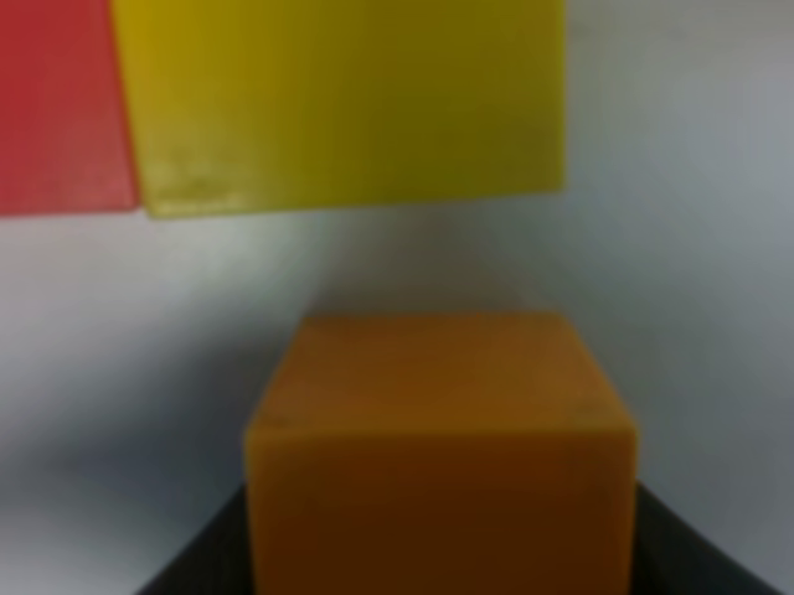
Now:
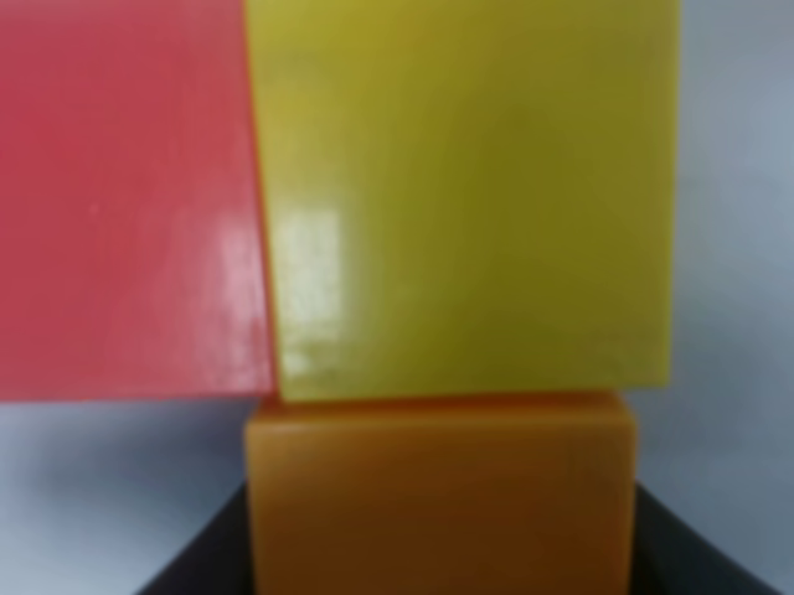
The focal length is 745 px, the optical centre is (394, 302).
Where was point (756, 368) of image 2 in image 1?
[680, 218]
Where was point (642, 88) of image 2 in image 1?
out of view
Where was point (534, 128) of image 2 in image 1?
out of view
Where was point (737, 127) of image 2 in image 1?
out of view
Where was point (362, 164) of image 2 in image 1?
out of view
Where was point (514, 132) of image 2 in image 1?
out of view
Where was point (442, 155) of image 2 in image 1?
out of view
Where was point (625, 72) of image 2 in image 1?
out of view
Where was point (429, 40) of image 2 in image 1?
out of view
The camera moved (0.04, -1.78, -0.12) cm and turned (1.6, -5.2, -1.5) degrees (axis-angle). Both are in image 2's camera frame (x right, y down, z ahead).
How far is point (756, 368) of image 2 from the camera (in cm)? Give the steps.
Match in image 1: (680, 218)
Lens distortion: small
With the camera's turn undone = (680, 218) rotated by (-1.6, 5.2, 1.5) degrees = (762, 245)
Shift in y = 245 - 368 = -123 px
Pixels from centre = 245 - 302 = -57 px
Depth = (focal length × move down - pixels from centre × move ahead) / shift = (745 × (-1.78) - (-57) × (-0.12)) / (-123) = (-1326.1 - 6.84) / (-123) = -1332.94 / (-123) = 10.8 cm
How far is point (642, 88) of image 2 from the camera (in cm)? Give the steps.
Match in image 1: out of view, so can't triangulate
Depth by eye ≈ 7.8 cm
